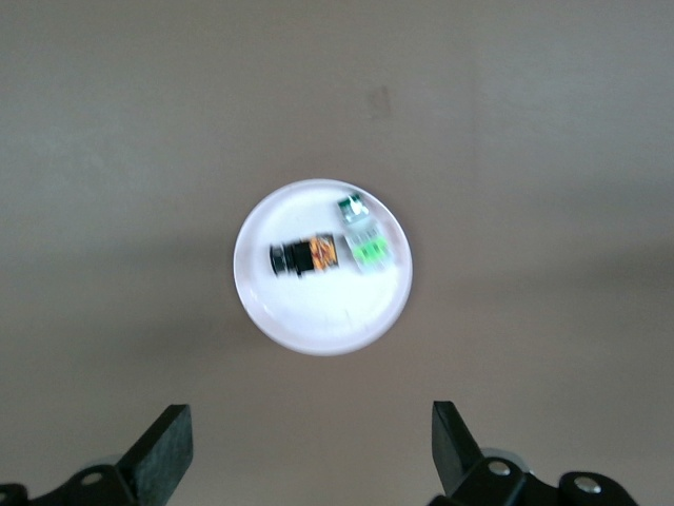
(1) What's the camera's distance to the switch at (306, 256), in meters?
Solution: 0.410 meters.
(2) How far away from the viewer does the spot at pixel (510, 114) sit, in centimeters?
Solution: 40.5 centimeters.
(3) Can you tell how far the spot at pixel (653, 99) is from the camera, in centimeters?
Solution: 39.9 centimeters.
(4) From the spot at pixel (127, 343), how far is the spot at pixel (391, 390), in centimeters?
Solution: 30.5 centimeters.
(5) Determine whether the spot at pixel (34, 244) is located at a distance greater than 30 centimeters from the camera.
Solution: Yep.
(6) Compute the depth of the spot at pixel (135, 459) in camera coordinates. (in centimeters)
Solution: 11.4 centimeters.
